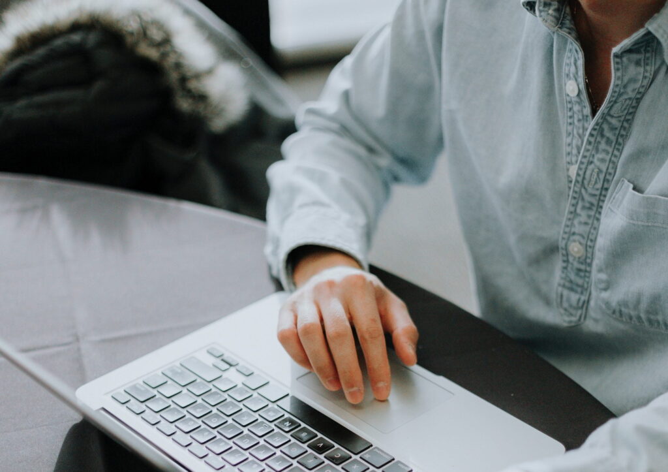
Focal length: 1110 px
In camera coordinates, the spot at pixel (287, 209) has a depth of 45.9 inches.
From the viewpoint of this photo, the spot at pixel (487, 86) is 44.3 inches away.
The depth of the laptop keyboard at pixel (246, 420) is 35.0 inches.
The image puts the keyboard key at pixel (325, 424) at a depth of 35.0 inches.
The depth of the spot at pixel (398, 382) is 37.4 inches.
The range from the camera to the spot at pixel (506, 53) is 43.7 inches.
